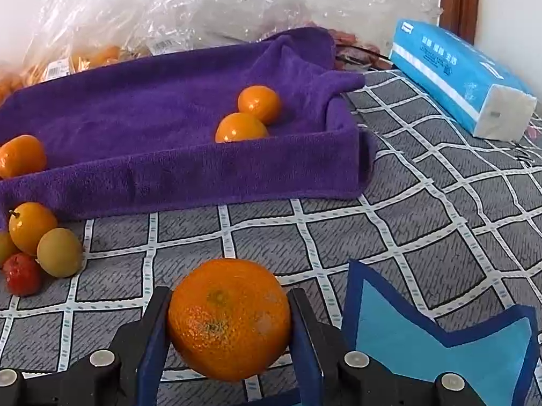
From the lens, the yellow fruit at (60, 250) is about 0.161 m away.
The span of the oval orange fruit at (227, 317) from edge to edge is 0.038 m.
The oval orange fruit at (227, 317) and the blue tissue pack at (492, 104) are 0.269 m apart.
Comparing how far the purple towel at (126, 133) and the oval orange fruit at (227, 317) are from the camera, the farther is the purple towel.
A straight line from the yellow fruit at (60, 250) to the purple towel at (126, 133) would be 0.138 m long.
